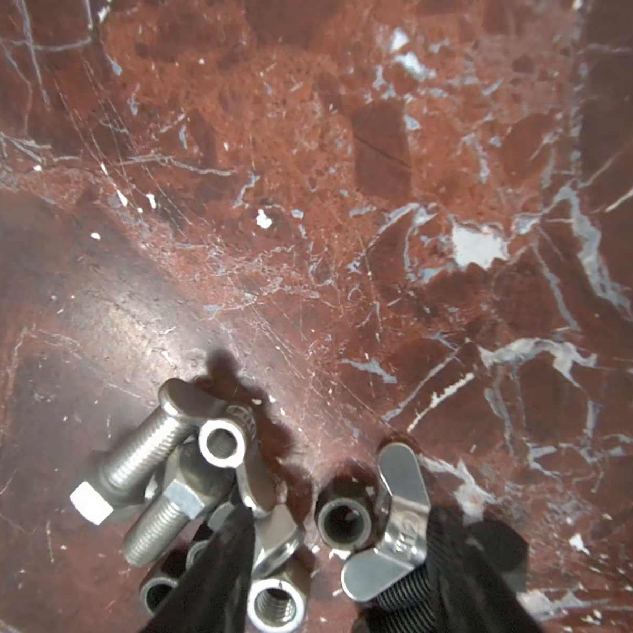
- Should the robot shift its gripper right or left to make more space between the gripper and the silver wing nut seen at [395, 521]?
- left
- Looking at this image, would you say the black nut seen at [344, 526] sits more than 2 cm from the gripper's fingertips in a direct line?
- yes
